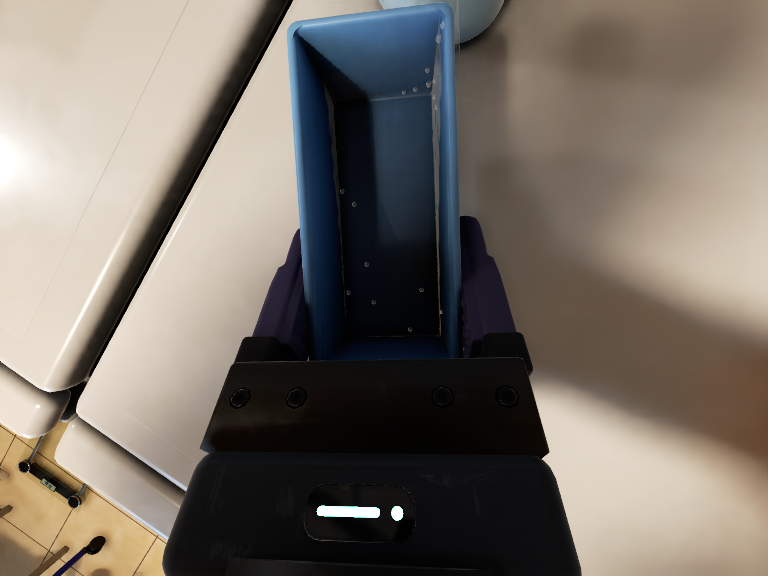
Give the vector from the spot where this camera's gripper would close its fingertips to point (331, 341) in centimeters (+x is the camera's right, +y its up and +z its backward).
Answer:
(-2.2, -4.2, 0.7)

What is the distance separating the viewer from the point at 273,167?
18.4cm

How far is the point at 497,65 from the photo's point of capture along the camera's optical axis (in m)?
0.17

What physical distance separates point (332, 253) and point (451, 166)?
0.193ft

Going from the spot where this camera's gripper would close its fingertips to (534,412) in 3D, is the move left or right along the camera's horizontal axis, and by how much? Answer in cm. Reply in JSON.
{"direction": "right", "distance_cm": 2.9}

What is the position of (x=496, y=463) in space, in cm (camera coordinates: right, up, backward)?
(2.0, -3.2, -5.6)

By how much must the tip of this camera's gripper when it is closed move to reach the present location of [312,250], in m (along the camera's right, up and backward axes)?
(-0.025, -0.009, 0.025)

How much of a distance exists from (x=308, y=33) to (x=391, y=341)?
11.3cm

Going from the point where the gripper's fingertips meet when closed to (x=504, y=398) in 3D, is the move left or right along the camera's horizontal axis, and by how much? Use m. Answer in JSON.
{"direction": "right", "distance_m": 0.023}

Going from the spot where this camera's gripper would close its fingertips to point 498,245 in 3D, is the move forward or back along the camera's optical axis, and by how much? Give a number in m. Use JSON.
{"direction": "forward", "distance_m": 0.047}

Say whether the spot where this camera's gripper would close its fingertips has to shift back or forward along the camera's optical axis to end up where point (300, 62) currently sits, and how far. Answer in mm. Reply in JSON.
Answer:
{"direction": "back", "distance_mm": 30}

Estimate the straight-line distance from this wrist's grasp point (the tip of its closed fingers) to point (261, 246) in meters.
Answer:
0.10

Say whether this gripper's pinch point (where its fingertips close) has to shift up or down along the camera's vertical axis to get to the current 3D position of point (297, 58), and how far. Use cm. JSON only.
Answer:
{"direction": "up", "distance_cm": 5.0}

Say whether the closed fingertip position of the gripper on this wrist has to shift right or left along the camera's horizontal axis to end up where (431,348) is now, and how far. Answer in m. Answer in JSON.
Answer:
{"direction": "right", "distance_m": 0.018}

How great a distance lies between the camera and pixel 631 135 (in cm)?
16.5

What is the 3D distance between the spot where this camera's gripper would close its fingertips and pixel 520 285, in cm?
9.3

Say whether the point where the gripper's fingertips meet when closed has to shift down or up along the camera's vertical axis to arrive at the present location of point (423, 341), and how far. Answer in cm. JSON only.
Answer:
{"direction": "down", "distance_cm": 4.4}

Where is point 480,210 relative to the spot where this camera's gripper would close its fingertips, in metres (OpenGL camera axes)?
(0.054, 0.023, -0.047)

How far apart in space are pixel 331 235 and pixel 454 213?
0.179ft

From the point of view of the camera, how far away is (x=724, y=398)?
0.564 feet
